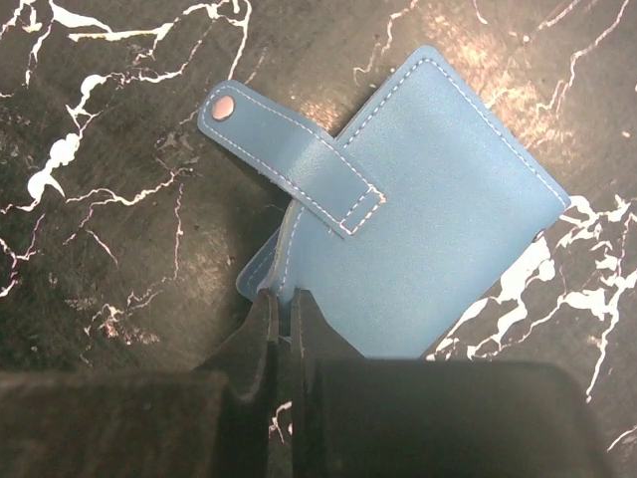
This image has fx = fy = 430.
Q1. Guess how far the card holder at [428, 219] is from the lens.
A1. 6.4 inches

Q2. distance from camera to point [194, 153]?
A2. 6.3 inches

Q3. Compute the depth of point [585, 149] in camera coordinates.
A3. 6.8 inches

Q4. Report the depth value at point [199, 414].
A4. 1.3 inches

Q5. Tell me the distance from the viewpoint to point [170, 119].
A5. 6.1 inches

Q6. Please determine how far apart point [392, 348] and point [170, 119] are.
A6. 4.8 inches

Q7. Tell me the distance from the viewpoint to point [458, 45].
A7. 6.4 inches

Q8. Please tell me the depth of point [392, 348] as seen from the camera.
A8. 6.7 inches

